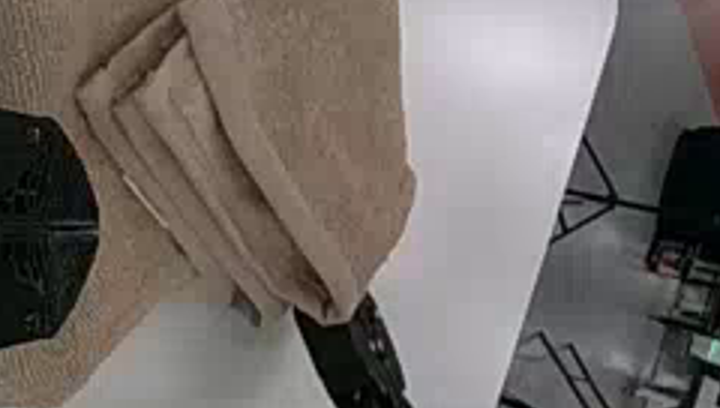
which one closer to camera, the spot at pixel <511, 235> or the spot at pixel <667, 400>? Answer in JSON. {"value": "spot at pixel <511, 235>"}
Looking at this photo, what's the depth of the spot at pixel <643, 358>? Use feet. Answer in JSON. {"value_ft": 17}
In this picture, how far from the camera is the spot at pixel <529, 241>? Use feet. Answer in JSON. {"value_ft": 2}
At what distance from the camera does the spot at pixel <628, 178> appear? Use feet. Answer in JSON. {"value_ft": 13}
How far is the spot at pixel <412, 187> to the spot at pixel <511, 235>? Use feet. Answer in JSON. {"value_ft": 1}
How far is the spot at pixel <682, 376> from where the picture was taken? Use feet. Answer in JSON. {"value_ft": 18}
